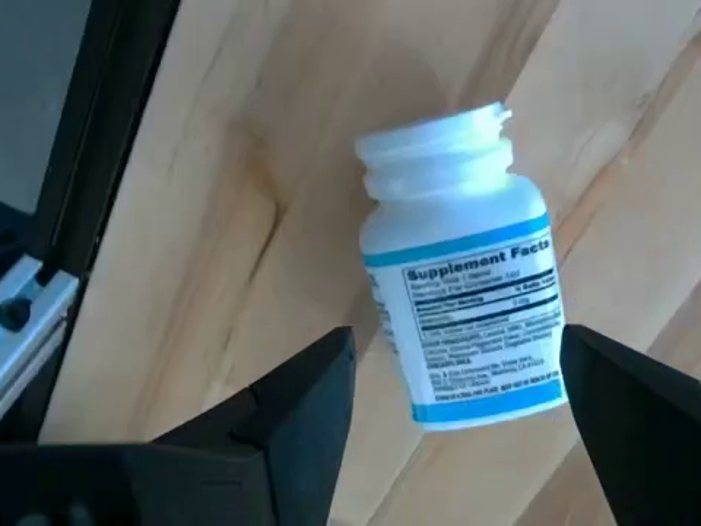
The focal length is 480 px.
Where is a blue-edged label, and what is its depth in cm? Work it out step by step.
Pixel: (454, 278)
Opposite edges: (395, 345), (560, 308)
Size in the image = √((560 - 395)² + (345 - 308)²) = 169 px
True size ≈ 4.4 cm
Distance from the camera = focal length · true size / size in the image = 480 · 4.4 / 169 = 12.5 cm
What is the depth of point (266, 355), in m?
0.17
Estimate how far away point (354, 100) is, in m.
0.14
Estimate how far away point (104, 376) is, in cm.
17.6
